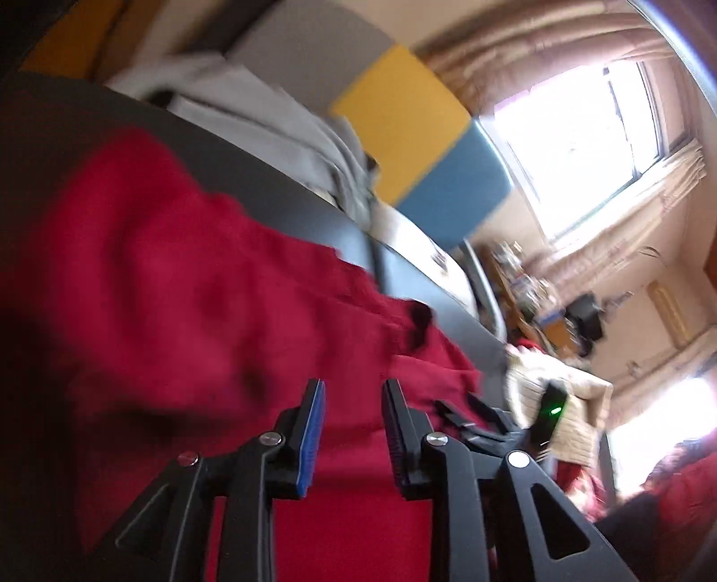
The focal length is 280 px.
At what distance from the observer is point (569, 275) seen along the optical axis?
139.1 centimetres

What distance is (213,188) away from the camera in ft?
0.815

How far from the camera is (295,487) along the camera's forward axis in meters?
0.065

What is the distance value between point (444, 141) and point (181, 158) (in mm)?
862

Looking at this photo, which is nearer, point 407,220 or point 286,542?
point 286,542

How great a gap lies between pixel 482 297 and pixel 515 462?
1037 millimetres

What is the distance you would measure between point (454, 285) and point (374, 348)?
29.28 inches

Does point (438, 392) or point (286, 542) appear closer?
point (286, 542)

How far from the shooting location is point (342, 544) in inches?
5.94

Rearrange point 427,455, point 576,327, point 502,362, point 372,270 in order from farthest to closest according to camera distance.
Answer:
point 576,327, point 502,362, point 372,270, point 427,455

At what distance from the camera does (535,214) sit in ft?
4.413

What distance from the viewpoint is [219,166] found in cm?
26.9

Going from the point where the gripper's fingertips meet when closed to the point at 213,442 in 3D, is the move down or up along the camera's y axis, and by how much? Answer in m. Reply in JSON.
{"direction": "down", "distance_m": 0.042}

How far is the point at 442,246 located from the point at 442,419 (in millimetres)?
967

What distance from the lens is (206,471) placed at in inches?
2.55

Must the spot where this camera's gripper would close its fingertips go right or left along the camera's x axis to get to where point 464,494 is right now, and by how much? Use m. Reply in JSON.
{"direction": "right", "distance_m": 0.027}

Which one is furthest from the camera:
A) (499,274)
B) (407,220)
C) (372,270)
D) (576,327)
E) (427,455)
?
(576,327)

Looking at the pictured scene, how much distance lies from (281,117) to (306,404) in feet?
2.126

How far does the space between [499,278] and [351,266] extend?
1.320m

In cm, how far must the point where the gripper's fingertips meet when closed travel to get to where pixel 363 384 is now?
7.9

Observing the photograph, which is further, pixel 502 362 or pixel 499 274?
pixel 499 274

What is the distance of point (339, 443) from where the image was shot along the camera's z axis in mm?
186

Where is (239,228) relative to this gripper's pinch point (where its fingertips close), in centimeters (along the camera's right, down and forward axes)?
(-9.5, -10.5, 8.0)

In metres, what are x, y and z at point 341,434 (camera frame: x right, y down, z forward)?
(-0.008, 0.087, 0.185)

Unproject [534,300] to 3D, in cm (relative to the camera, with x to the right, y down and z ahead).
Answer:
(102.9, -6.9, 132.8)

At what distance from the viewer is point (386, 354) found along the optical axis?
23.1 cm

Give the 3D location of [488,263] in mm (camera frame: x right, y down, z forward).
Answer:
(774, -282, 1434)
